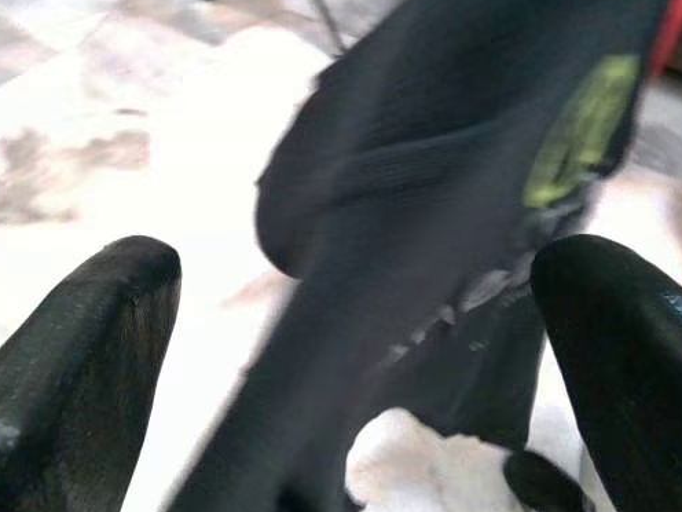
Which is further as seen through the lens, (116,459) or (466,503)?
(466,503)

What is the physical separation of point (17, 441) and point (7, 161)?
1.216 meters

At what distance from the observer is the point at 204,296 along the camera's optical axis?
0.933m

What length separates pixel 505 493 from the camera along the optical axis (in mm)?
797

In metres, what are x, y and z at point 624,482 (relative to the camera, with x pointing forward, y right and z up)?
(0.075, 0.037, -0.029)

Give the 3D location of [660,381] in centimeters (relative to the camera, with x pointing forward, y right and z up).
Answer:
(6.9, 3.8, -1.5)

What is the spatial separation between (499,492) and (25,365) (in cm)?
83.9

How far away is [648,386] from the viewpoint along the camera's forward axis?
0.072 meters

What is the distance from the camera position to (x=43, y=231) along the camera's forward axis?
0.993 meters

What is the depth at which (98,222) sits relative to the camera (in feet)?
3.293

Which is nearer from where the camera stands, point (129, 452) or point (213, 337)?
point (129, 452)

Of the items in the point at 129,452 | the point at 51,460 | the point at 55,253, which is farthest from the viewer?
the point at 55,253

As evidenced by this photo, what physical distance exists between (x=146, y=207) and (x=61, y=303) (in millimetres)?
1006

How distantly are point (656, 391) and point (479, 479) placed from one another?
80.6cm

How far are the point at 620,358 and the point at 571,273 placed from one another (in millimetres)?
16

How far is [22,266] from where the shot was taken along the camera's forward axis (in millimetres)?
960

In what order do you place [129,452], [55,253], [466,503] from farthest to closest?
1. [55,253]
2. [466,503]
3. [129,452]

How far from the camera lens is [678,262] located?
990mm

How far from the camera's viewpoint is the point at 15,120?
1128 mm

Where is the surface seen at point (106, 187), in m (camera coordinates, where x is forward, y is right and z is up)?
(1.040, -0.446, 0.129)

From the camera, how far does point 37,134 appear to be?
3.633 feet

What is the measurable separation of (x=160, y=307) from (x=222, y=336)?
32.90 inches
